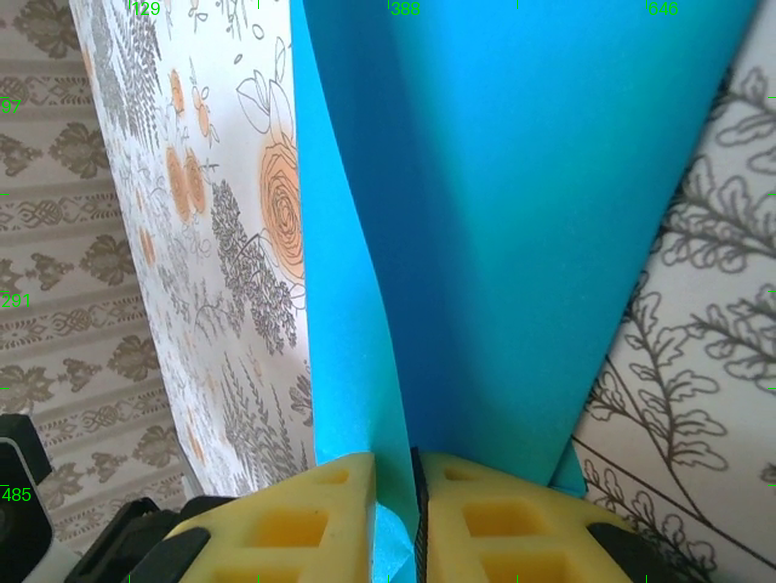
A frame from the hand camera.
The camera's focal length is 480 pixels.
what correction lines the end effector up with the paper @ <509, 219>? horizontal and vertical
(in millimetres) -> 14 mm to the right and 54 mm up
